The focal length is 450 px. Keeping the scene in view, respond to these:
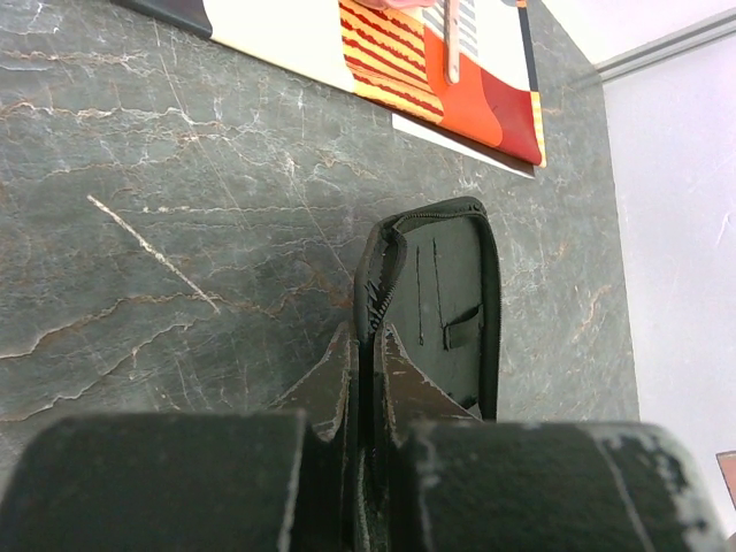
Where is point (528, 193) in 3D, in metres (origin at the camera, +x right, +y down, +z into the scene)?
(0.163, -0.089, 0.477)

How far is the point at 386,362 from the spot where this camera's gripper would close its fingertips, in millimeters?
41

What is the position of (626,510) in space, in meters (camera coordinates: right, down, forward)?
(0.017, 0.016, 0.030)

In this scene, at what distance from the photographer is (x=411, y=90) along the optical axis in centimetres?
31.9

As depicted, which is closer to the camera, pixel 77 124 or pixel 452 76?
pixel 77 124

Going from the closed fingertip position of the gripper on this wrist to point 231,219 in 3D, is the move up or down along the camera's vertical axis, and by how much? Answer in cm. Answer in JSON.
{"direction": "up", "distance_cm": 4.7}

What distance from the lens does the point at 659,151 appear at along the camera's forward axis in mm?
717

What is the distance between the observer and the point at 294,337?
23.4 cm

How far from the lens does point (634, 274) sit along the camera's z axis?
72.5 cm

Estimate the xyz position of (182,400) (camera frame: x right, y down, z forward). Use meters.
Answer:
(-0.081, 0.052, 0.188)

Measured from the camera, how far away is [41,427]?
152 mm

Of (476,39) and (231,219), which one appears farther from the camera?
(476,39)

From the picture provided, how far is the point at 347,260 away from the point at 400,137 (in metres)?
0.110

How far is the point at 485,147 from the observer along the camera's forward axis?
0.413 metres

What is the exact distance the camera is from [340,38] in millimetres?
281

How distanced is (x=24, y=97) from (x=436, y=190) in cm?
25.5

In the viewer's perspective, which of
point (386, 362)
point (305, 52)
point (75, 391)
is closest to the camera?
point (386, 362)

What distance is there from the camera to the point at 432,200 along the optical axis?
13.48 inches

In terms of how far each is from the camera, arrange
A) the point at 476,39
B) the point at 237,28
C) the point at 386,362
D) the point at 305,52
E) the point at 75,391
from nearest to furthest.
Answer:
the point at 386,362
the point at 75,391
the point at 237,28
the point at 305,52
the point at 476,39

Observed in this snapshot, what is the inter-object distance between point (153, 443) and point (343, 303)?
0.751ft

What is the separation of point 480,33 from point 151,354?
0.407 meters

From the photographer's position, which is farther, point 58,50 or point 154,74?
point 154,74

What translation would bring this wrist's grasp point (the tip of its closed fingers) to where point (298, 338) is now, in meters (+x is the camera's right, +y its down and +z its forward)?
(-0.038, 0.013, 0.086)

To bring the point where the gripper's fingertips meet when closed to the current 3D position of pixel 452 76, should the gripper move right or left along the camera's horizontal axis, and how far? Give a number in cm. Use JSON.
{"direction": "right", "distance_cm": 6.5}

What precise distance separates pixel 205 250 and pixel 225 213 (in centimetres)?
2.1

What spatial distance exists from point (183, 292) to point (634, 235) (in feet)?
2.432

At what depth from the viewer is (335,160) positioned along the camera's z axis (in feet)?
0.885
